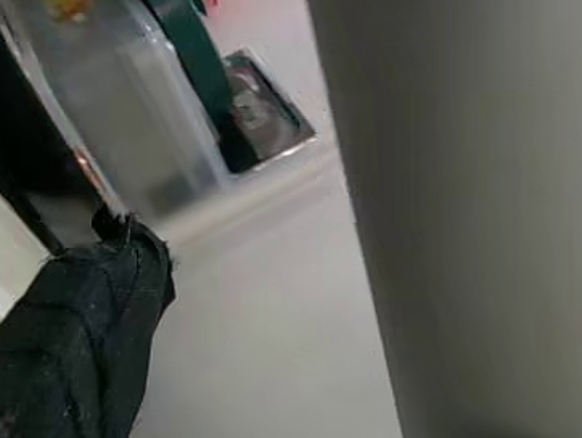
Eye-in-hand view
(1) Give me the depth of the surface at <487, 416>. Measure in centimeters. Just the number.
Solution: 6.6
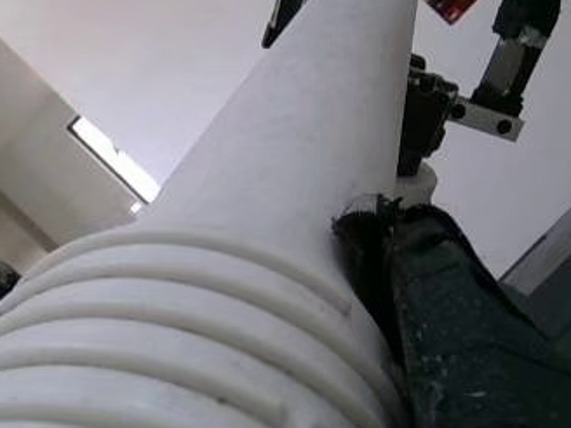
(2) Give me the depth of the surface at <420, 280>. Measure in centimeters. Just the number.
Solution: 7.8
